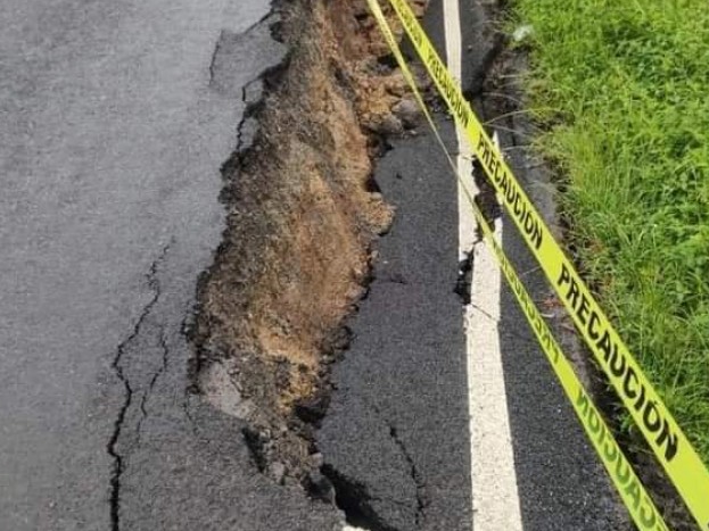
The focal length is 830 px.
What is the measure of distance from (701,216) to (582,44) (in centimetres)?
169

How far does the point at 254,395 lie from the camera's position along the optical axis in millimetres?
3128

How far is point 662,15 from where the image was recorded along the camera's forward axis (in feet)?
16.3

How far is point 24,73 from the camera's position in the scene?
484 cm

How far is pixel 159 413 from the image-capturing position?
9.73ft

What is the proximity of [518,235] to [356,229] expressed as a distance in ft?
2.68

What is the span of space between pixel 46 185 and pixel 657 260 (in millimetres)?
2854

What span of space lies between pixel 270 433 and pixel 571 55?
3.19 m

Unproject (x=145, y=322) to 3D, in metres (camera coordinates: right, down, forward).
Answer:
(-0.82, 0.22, 3.30)

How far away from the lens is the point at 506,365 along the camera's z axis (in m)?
3.36

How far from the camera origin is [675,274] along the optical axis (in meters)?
3.53

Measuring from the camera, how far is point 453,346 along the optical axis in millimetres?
3462

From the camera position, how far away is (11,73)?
4845 millimetres

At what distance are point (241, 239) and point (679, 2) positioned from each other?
10.7ft

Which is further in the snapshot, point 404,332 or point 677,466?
point 404,332

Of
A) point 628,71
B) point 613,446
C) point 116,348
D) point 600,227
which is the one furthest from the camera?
point 628,71

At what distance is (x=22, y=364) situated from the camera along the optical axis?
319 cm

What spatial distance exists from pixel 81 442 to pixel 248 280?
102 centimetres

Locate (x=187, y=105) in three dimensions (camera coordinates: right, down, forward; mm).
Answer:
(-882, -847, 4477)

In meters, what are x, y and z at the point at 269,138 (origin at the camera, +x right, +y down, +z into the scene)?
(-0.43, -0.65, 4.30)

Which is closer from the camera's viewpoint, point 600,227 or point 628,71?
point 600,227

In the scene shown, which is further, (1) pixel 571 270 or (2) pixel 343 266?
(2) pixel 343 266

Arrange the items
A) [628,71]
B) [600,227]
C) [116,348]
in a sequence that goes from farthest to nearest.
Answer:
[628,71]
[600,227]
[116,348]
